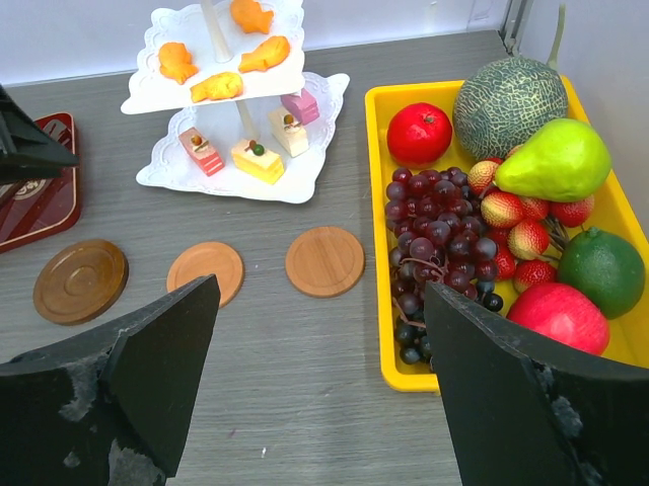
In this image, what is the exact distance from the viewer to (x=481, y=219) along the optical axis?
1.274 feet

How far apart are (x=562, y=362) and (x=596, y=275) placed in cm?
31.5

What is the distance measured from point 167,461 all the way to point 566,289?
0.334 meters

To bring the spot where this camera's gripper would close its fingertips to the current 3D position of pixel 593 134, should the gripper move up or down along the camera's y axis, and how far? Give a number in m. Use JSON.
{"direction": "up", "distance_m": 0.111}

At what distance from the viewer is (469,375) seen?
10.3 centimetres

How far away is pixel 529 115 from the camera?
15.58 inches

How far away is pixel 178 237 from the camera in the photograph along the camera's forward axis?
1.614 ft

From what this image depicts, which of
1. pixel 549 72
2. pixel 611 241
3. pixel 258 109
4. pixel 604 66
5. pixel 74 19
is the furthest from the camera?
pixel 74 19

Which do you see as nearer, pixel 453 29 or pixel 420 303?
pixel 420 303

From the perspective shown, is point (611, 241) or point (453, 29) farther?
point (453, 29)

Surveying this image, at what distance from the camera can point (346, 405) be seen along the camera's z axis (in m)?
0.369

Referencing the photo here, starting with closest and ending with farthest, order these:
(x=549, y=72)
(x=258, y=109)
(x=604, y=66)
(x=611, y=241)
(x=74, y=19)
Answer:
1. (x=611, y=241)
2. (x=549, y=72)
3. (x=604, y=66)
4. (x=258, y=109)
5. (x=74, y=19)

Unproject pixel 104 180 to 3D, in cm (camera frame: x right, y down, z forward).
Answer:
(-31.3, -8.8, 55.8)

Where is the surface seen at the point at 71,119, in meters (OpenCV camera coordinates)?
(-0.397, -0.191, 0.612)

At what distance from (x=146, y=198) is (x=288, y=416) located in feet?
1.125

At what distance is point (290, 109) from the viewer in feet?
1.828

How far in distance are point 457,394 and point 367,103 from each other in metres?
0.439

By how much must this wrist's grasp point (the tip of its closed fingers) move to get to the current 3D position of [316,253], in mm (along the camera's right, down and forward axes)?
(-8, -6, 302)

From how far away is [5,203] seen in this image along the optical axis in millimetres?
550

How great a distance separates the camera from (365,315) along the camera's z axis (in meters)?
0.414

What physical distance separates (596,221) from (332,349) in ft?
0.990

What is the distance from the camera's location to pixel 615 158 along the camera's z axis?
0.441 metres

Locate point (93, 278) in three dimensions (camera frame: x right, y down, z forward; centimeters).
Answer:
(-27.4, 4.3, 46.4)

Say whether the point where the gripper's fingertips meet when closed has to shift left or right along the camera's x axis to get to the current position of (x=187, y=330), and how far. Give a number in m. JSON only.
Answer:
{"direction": "left", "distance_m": 0.040}

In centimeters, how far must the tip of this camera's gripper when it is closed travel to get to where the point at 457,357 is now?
5.7

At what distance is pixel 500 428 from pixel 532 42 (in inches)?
27.75

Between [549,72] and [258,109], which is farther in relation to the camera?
[258,109]
